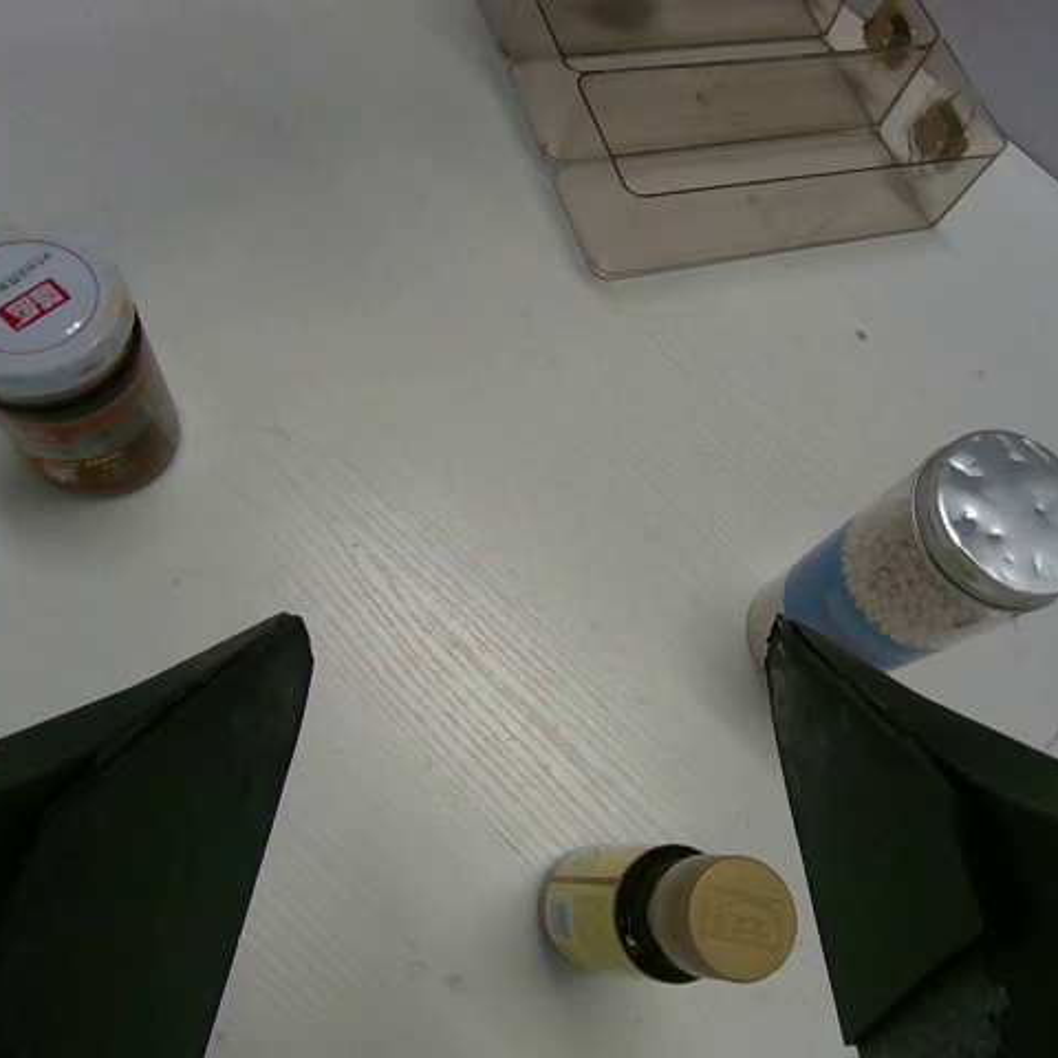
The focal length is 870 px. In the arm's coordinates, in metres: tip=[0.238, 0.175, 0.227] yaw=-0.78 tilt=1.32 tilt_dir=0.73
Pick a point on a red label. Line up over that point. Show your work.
Red label: pixel (40, 298)
Spot straight below the gripper: (442, 804)
Gap right in the picture ≈ -0.149 m
Gap up in the picture ≈ 0.142 m
Picture right, in the arm's axes = (cos(yaw), sin(yaw)) = (cos(-0.78), sin(-0.78)) = (0.711, -0.703)
Picture up, in the arm's axes = (-sin(yaw), cos(yaw)) = (0.703, 0.711)
Move = gap right × picture right + gap up × picture up = -0.149 × (0.711, -0.703) + 0.142 × (0.703, 0.711) = (-0.006, 0.206) m
New position = tip + move = (0.238, 0.175) + (-0.006, 0.206) = (0.232, 0.381) m
Length of the move = √((-0.006)² + 0.206²) = 0.206 m
Lined up to begin with (within 0.02 m)? 0.206 ≥ 0.02, so no
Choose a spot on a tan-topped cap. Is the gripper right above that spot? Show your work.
Tan-topped cap: pixel (721, 909)
Spot straight below the gripper: (442, 804)
Gap right in the picture ≈ 0.056 m
Gap up in the picture ≈ -0.041 m
Picture right, in the arm's axes = (cos(yaw), sin(yaw)) = (cos(-0.78), sin(-0.78)) = (0.711, -0.703)
Picture up, in the arm's axes = (-sin(yaw), cos(yaw)) = (0.703, 0.711)
Move = gap right × picture right + gap up × picture up = 0.056 × (0.711, -0.703) + (-0.041) × (0.703, 0.711) = (0.011, -0.069) m
New position = tip + move = (0.238, 0.175) + (0.011, -0.069) = (0.249, 0.106) m
Length of the move = √(0.011² + (-0.069)²) = 0.070 m
Lined up (within 0.02 m)? 0.070 ≥ 0.02, so no
